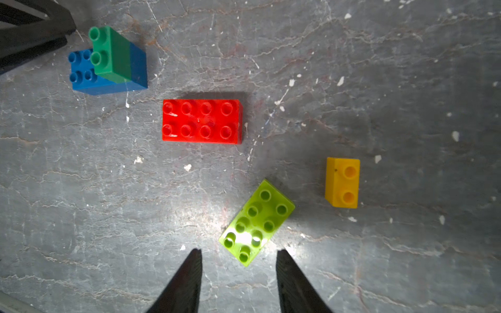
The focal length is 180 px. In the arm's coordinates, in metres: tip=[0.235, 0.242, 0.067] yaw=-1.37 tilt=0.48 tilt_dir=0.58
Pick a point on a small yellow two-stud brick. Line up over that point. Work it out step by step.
Small yellow two-stud brick: pixel (343, 168)
Going straight down, the gripper lands at: (253, 225)
Offset right in the picture: about 0.061 m
Offset up in the picture: about 0.044 m
Picture right, in the arm's axes = (cos(yaw), sin(yaw)) = (cos(-1.37), sin(-1.37)) = (0.199, -0.980)
Picture up, in the arm's axes = (-sin(yaw), cos(yaw)) = (0.980, 0.199)
Move = offset right * picture right + offset up * picture up = 0.061 * (0.199, -0.980) + 0.044 * (0.980, 0.199) = (0.055, -0.051) m
New position = tip + move = (0.235, 0.242) + (0.055, -0.051) = (0.290, 0.191) m
Distance to move = sqrt(0.055^2 + (-0.051)^2) = 0.075 m
Lined up to begin with (within 0.02 m)? 0.075 >= 0.02, so no
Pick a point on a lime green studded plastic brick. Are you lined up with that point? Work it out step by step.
Lime green studded plastic brick: pixel (268, 208)
Going straight down, the gripper lands at: (253, 225)
Offset right in the picture: about 0.012 m
Offset up in the picture: about 0.013 m
Picture right, in the arm's axes = (cos(yaw), sin(yaw)) = (cos(-1.37), sin(-1.37)) = (0.199, -0.980)
Picture up, in the arm's axes = (-sin(yaw), cos(yaw)) = (0.980, 0.199)
Move = offset right * picture right + offset up * picture up = 0.012 * (0.199, -0.980) + 0.013 * (0.980, 0.199) = (0.015, -0.009) m
New position = tip + move = (0.235, 0.242) + (0.015, -0.009) = (0.250, 0.233) m
Distance to move = sqrt(0.015^2 + (-0.009)^2) = 0.017 m
Lined up (within 0.02 m)? 0.017 < 0.02, so yes
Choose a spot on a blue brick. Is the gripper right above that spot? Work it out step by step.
Blue brick: pixel (91, 84)
Going straight down, the gripper lands at: (253, 225)
Offset right in the picture: about -0.134 m
Offset up in the picture: about 0.106 m
Picture right, in the arm's axes = (cos(yaw), sin(yaw)) = (cos(-1.37), sin(-1.37)) = (0.199, -0.980)
Picture up, in the arm's axes = (-sin(yaw), cos(yaw)) = (0.980, 0.199)
Move = offset right * picture right + offset up * picture up = -0.134 * (0.199, -0.980) + 0.106 * (0.980, 0.199) = (0.077, 0.152) m
New position = tip + move = (0.235, 0.242) + (0.077, 0.152) = (0.312, 0.394) m
Distance to move = sqrt(0.077^2 + 0.152^2) = 0.170 m
Lined up (within 0.02 m)? 0.170 >= 0.02, so no
